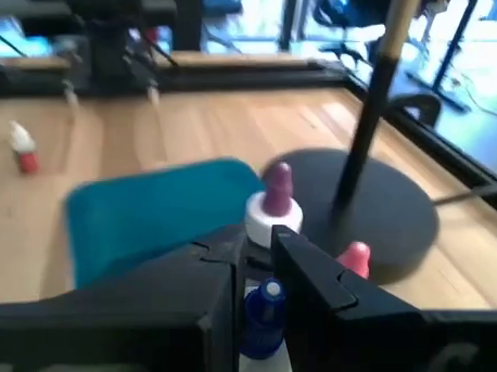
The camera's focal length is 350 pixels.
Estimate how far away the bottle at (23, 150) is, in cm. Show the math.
Real span ≈ 4.5 cm
Edge pixels: (21, 126), (26, 173)
Apparent span = √((26 − 21)² + (173 − 126)²) = 47 px
Depth = focal length × real span / apparent span = 350 × 4.5 / 47 = 33.5 cm
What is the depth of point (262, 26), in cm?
325.5
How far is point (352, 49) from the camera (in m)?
3.136
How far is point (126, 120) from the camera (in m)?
0.432
